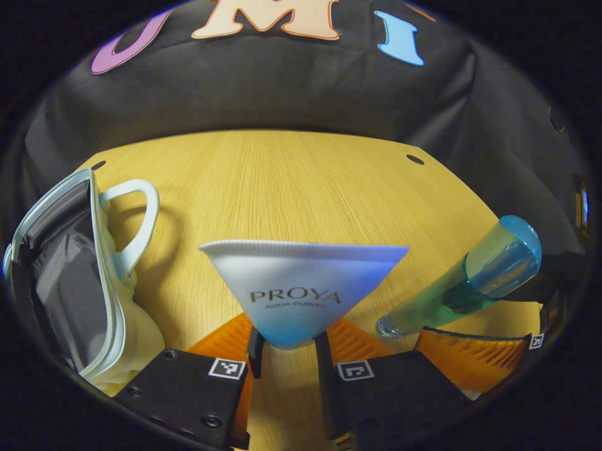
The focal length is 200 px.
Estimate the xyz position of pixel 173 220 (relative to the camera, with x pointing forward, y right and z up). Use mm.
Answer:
(209, -155, 8)

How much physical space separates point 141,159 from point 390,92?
66.1 centimetres

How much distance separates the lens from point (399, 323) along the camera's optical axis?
4.55 inches

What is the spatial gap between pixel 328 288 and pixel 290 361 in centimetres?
10.9

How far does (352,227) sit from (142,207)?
28.4cm

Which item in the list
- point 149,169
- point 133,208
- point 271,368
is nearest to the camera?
point 271,368

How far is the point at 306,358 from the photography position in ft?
0.404

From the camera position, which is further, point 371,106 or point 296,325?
point 371,106

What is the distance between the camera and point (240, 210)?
0.771 ft

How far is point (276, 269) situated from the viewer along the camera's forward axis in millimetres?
60

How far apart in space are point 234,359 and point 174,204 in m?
0.234

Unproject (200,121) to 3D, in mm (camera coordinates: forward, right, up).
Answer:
(405, -255, 306)

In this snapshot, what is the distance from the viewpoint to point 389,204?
287mm

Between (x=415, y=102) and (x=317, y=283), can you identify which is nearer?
(x=317, y=283)

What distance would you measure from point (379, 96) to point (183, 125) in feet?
1.746

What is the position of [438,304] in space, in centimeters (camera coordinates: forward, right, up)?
(8.2, 7.5, -4.7)

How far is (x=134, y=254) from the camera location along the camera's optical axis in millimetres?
119

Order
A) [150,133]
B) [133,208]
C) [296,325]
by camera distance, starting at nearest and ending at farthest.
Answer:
[296,325] → [133,208] → [150,133]

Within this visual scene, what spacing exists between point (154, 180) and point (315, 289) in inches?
13.44

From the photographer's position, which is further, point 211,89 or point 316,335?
point 211,89

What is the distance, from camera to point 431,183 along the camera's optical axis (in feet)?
1.238

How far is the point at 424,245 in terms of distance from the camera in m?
0.231

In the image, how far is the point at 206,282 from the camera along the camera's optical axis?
0.530 ft
